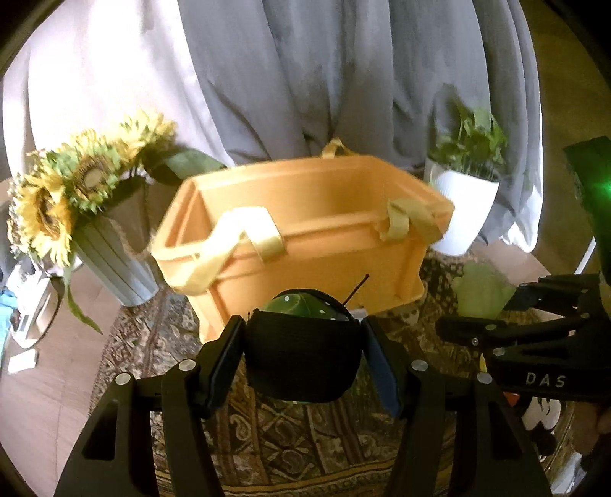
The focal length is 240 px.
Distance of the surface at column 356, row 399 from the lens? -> Depth: 20.1 cm.
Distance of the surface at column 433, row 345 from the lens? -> Depth: 23.9 cm.
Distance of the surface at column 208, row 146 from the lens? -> Depth: 35.3 cm.
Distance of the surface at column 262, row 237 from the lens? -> Depth: 16.3 cm.
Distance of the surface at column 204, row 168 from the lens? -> Depth: 30.8 cm.
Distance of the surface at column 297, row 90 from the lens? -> Depth: 30.3 cm.
